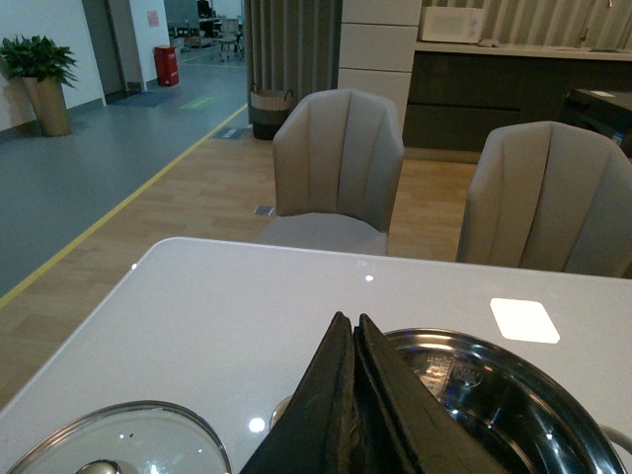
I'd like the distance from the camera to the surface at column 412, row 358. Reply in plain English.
39cm, roughly.
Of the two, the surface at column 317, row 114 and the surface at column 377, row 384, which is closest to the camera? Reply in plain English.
Closer: the surface at column 377, row 384
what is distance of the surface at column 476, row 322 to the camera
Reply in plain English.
About 64cm from the camera.
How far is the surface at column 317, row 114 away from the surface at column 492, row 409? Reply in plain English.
Roughly 124cm in a straight line.
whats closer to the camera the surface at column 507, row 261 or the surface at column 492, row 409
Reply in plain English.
The nearer one is the surface at column 492, row 409.
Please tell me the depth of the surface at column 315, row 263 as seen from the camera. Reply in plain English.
It's roughly 77cm from the lens.
